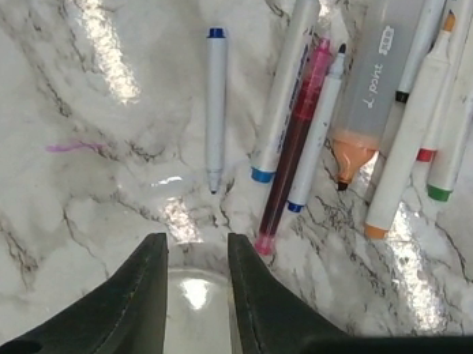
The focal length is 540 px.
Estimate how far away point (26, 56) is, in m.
0.288
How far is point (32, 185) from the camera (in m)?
0.303
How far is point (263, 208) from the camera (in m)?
0.288
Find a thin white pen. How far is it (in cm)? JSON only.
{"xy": [304, 173], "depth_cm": 27.3}
